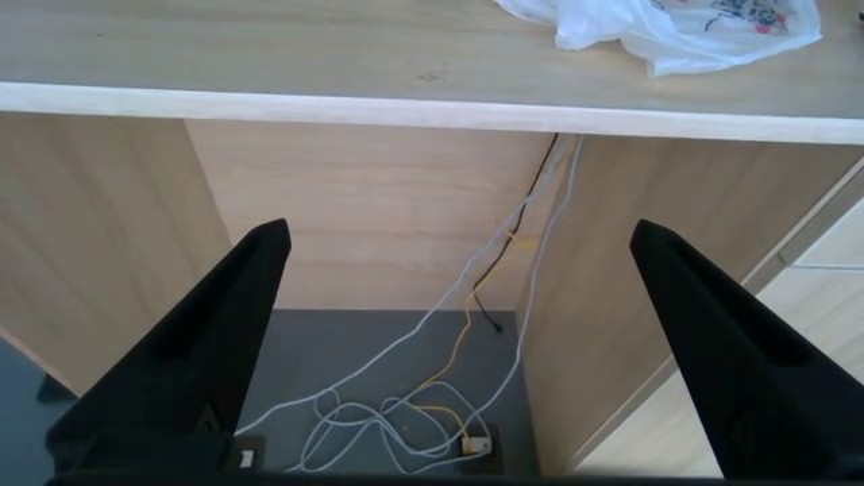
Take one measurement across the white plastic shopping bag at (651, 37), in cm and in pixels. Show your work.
Real span ~ 17.6 cm
Opposite edges: (555, 37), (818, 37)
Span in the image = 818 - 555 = 263 px
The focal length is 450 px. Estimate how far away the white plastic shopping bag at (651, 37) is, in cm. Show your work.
Depth = focal length * real span / span in the image = 450 * 17.6 / 263 = 30.1 cm
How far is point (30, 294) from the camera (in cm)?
51.7
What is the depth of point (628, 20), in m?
0.281
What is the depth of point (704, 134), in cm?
27.5
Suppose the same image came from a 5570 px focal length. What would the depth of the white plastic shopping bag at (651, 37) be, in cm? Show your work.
Depth = focal length * real span / span in the image = 5570 * 17.6 / 263 = 372.7 cm
